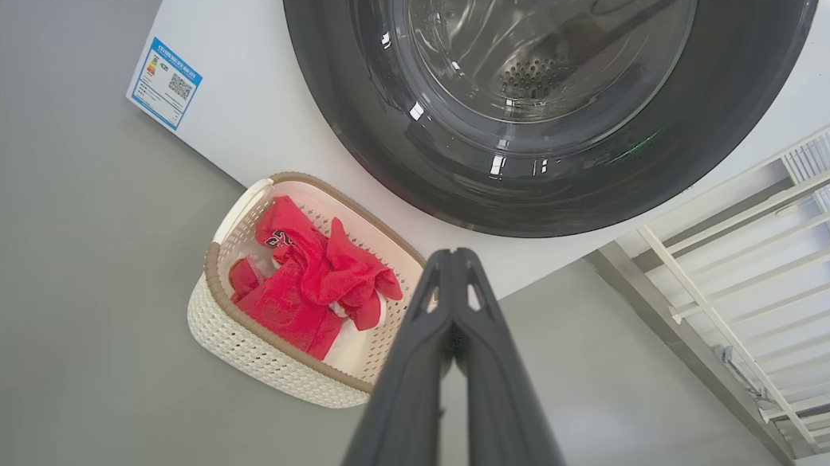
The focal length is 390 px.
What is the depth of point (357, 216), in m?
0.554
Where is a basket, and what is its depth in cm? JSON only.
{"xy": [333, 381], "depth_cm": 39.9}
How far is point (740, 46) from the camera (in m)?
0.347
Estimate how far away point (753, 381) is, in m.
1.713
